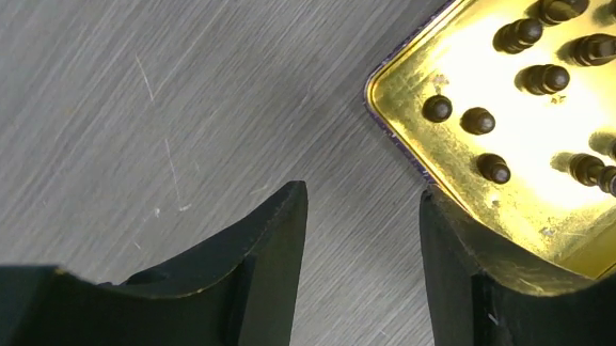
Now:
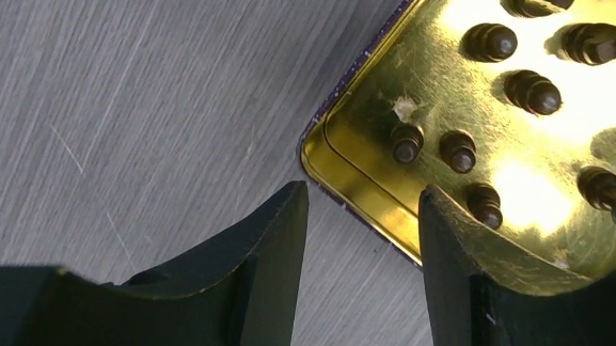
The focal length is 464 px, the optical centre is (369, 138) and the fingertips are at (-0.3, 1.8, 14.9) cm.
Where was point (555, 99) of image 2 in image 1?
[564, 79]
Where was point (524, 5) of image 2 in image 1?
[548, 11]
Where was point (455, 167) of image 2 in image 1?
[478, 127]
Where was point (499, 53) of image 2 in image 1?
[527, 37]
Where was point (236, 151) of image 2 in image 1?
[292, 100]
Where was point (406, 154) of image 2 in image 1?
[442, 111]
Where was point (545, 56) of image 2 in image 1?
[556, 59]
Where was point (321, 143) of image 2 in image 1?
[381, 87]
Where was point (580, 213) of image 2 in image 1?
[568, 188]
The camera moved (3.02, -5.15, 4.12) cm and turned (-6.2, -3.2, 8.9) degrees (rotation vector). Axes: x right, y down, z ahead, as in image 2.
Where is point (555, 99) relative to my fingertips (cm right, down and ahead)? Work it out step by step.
Same point in image 1: (564, 79)
Lens distortion: small
With the camera's turn undone = (564, 79) rotated by (6.2, 3.2, -8.9) degrees = (584, -8)
Shift in y = -8 - 99 = -107 px
Pixels from centre = -8 - 138 = -146 px
Depth = (focal length × move down - pixels from centre × move ahead) / shift = (464 × (-5.15) - (-146) × 4.12) / (-107) = (-2389.6 - (-601.52)) / (-107) = -1788.08 / (-107) = 16.7 cm
Right of the camera = (x - centre x) × depth / focal length = (555 - 369) × 16.7 / 464 = 6.7 cm
Down from the camera = (y - centre y) × depth / focal length = (99 - 138) × 16.7 / 464 = -1.4 cm
Offset = (right, down, depth) - fingertips = (6.7, -1.4, 16.7) - (-0.3, 1.8, 14.9) = (7.0, -3.2, 1.8) cm
Between the fingers? no
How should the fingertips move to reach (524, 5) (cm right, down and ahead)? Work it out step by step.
Same point in image 1: (548, 11)
Lens distortion: small
With the camera's turn undone = (548, 11) rotated by (6.2, 3.2, -8.9) degrees = (559, -79)
Shift in y = -79 - 5 = -84 px
Pixels from centre = -79 - 138 = -217 px
Depth = (focal length × move down - pixels from centre × move ahead) / shift = (464 × (-5.15) - (-217) × 4.12) / (-84) = (-2389.6 - (-894.04)) / (-84) = -1495.56 / (-84) = 17.8 cm
Right of the camera = (x - centre x) × depth / focal length = (524 - 369) × 17.8 / 464 = 5.9 cm
Down from the camera = (y - centre y) × depth / focal length = (5 - 138) × 17.8 / 464 = -5.1 cm
Offset = (right, down, depth) - fingertips = (5.9, -5.1, 17.8) - (-0.3, 1.8, 14.9) = (6.2, -6.9, 2.9) cm
Between the fingers? no
